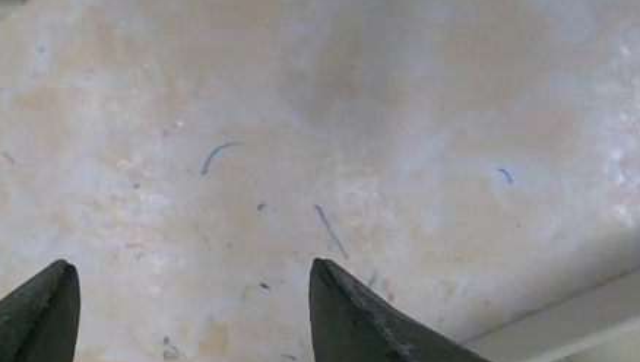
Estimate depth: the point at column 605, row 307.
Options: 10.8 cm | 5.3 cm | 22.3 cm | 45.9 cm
22.3 cm
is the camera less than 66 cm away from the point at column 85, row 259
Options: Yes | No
Yes
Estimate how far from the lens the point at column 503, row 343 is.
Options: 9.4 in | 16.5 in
9.4 in
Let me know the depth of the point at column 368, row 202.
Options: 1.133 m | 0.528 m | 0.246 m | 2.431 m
0.246 m
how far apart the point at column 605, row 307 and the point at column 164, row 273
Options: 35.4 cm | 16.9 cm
16.9 cm
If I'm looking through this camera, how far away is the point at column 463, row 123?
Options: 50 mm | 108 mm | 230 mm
230 mm
